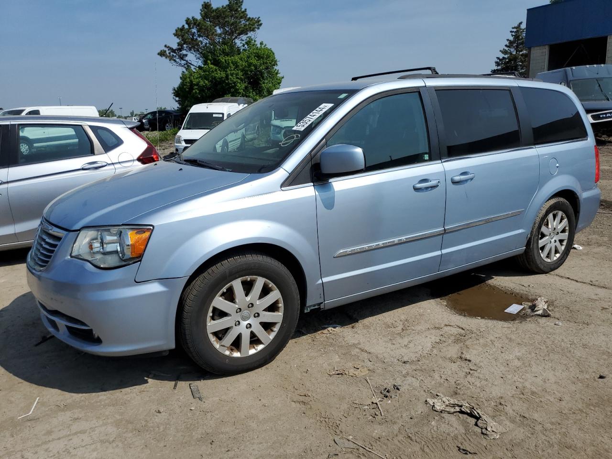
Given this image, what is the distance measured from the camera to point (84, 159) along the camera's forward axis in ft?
19.5

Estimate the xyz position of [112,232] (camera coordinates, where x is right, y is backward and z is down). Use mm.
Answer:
(-1087, -2998, 17)

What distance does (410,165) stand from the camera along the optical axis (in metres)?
3.88

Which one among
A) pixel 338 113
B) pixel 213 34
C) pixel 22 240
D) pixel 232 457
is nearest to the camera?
pixel 232 457

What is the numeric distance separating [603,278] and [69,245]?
180 inches

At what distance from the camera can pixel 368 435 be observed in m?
2.72

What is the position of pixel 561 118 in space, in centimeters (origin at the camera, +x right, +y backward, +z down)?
(239, -498, -104)

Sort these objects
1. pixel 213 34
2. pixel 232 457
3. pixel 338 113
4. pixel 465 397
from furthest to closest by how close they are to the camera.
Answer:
pixel 213 34 > pixel 338 113 > pixel 465 397 > pixel 232 457

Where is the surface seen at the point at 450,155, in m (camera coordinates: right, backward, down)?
(1.11, -4.10, -0.57)

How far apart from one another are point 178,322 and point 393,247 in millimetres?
1594

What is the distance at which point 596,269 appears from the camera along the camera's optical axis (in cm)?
527

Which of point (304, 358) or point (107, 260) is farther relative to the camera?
point (304, 358)

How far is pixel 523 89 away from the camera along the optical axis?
4750 millimetres

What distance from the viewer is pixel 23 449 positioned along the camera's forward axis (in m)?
2.67

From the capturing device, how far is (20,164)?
5.66 meters

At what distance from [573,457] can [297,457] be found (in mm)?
1319

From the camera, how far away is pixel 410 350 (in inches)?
144

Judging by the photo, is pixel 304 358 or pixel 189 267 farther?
pixel 304 358

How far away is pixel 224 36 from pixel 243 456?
50512 mm

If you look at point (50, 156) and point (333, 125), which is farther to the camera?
point (50, 156)

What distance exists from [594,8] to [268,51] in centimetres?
2122

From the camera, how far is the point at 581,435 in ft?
8.85

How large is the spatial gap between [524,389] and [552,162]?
244 cm
